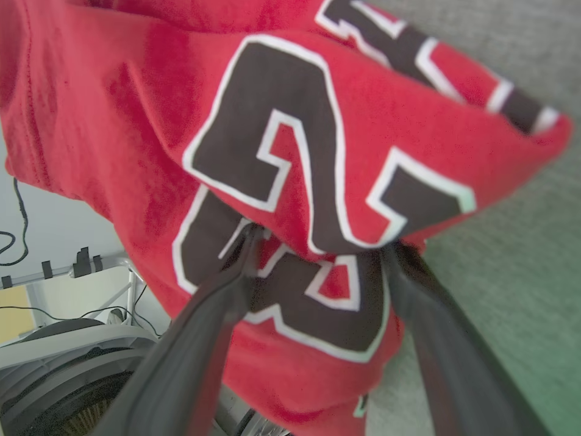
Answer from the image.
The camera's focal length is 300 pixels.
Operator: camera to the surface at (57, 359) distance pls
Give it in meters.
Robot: 0.243 meters.
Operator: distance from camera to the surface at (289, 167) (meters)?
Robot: The depth is 0.086 meters.
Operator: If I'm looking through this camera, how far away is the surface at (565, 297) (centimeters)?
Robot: 6.2 centimeters, roughly.
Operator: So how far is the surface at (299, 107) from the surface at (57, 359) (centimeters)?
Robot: It's about 28.5 centimeters.
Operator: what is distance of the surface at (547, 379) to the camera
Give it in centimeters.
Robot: Looks like 6.9 centimeters.
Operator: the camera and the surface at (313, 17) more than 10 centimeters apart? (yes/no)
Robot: No.
